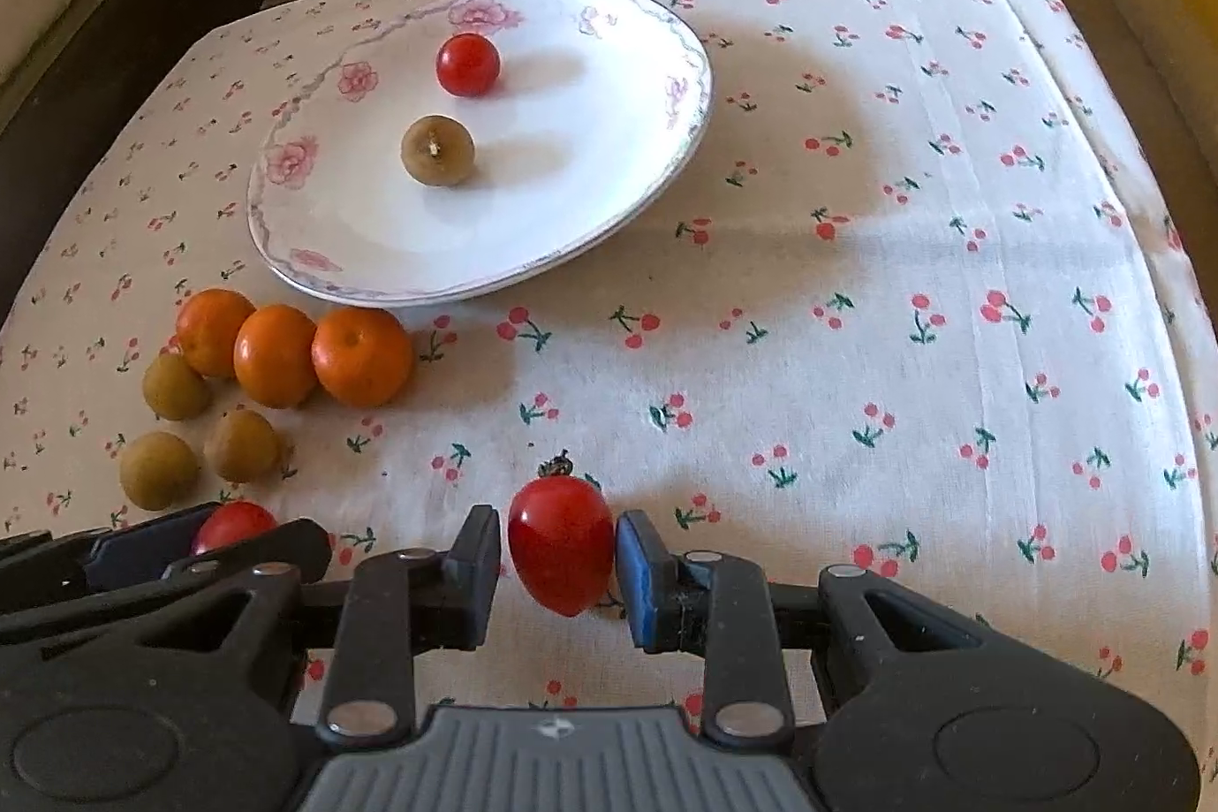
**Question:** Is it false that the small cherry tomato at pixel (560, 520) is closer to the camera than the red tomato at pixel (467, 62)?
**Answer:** no

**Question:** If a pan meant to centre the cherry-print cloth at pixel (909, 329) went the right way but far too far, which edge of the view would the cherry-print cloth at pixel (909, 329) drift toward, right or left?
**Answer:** left

